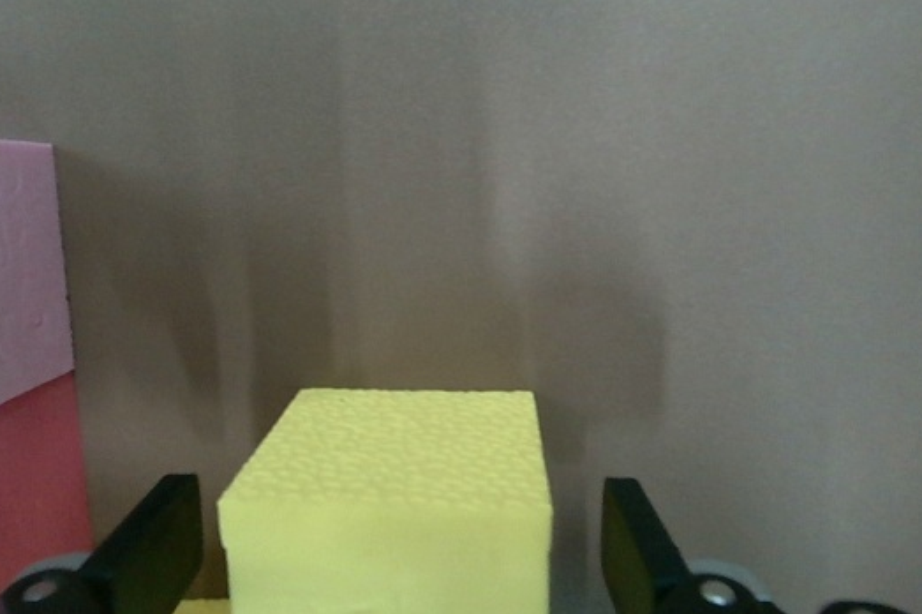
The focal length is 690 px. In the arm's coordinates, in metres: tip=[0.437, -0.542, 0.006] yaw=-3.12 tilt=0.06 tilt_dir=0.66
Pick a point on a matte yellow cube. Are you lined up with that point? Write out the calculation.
Matte yellow cube: pixel (386, 523)
Going straight down, the gripper lands at: (401, 516)
Gap right in the image ≈ 0.002 m
Gap up in the image ≈ 0.023 m
Image right, in the arm's axes = (cos(yaw), sin(yaw)) = (cos(-3.12), sin(-3.12)) = (-1.000, -0.022)
Image up, in the arm's axes = (-sin(yaw), cos(yaw)) = (0.022, -1.000)
Move = gap right × image right + gap up × image up = 0.002 × (-1.000, -0.022) + 0.023 × (0.022, -1.000) = (-0.001, -0.023) m
Target = tip + move = (0.437, -0.542) + (-0.001, -0.023) = (0.436, -0.565) m
Distance to move = √((-0.001)² + (-0.023)²) = 0.023 m
Lined up (within 0.02 m)? 0.023 ≥ 0.02, so no
